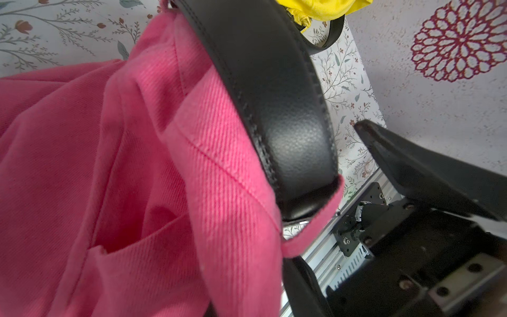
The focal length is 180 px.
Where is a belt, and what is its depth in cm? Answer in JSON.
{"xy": [288, 110], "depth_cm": 6.3}
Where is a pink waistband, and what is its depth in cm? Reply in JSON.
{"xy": [219, 153], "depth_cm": 6.0}
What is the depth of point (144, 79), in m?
0.078
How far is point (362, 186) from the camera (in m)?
0.444
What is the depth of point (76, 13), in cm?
23.4
